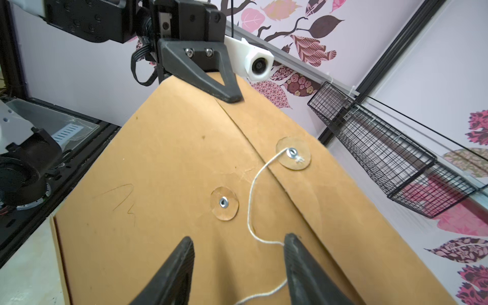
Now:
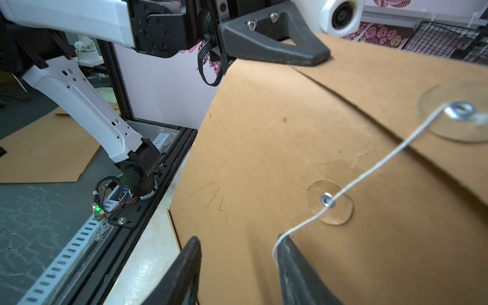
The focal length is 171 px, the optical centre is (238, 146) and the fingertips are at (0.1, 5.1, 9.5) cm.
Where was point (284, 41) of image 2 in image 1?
[213, 75]
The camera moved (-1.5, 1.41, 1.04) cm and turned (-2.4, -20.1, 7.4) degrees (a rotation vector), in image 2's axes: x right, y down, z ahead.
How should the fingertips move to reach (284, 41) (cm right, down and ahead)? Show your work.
In image 1: (213, 75)
Lens distortion: small, but non-square pixels can throw off triangulation
Estimated depth ≈ 13.5 cm
Right of the camera ≈ 3.6 cm
Down from the camera ≈ -7.8 cm
From the fingertips = (right, down, depth) − fingertips = (3.6, -7.8, 13.5) − (0.1, 5.1, 9.5) = (3.5, -12.9, 4.0) cm
Would closing now pinch that exact spot? no
